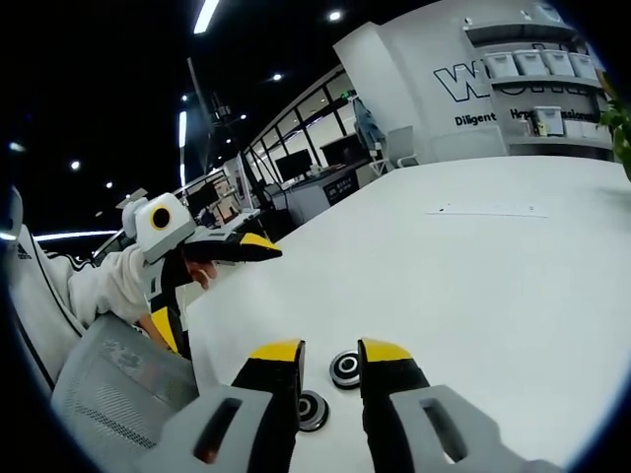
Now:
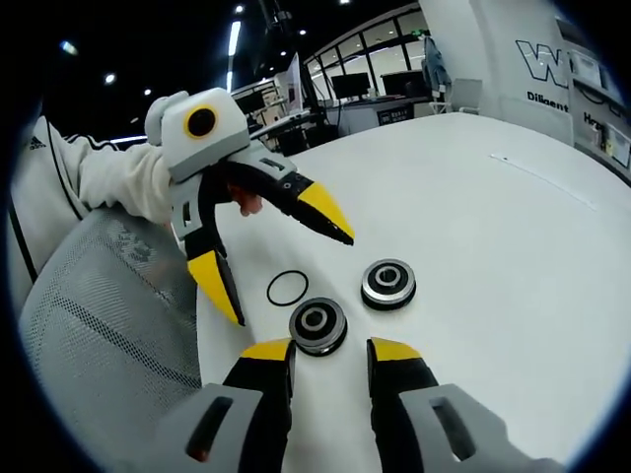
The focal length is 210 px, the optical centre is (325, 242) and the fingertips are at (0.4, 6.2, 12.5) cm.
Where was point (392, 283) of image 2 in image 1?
[352, 369]
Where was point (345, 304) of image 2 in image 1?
[322, 391]
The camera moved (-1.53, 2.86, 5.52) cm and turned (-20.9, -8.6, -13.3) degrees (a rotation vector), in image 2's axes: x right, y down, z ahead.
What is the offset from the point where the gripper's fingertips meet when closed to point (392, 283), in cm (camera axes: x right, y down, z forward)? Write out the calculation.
Same point in image 1: (352, 369)
Lens distortion: too large to triangulate
Estimated depth: about 14.3 cm
Right of the camera: about 4.8 cm
Down from the camera: about 2.9 cm
From the fingertips = (right, down, depth) - fingertips = (4.8, 2.9, 14.3) - (0.4, 6.2, 12.5) = (4.4, -3.3, 1.8) cm
Is that point where the fingertips would close? no
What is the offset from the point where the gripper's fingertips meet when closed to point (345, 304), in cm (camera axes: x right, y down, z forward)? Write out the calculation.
Same point in image 1: (322, 391)
Lens distortion: too large to triangulate
Estimated depth: about 16.4 cm
Right of the camera: about 1.6 cm
Down from the camera: about 5.0 cm
From the fingertips = (right, down, depth) - fingertips = (1.6, 5.0, 16.4) - (0.4, 6.2, 12.5) = (1.2, -1.2, 3.9) cm
Is that point where the fingertips would close? no
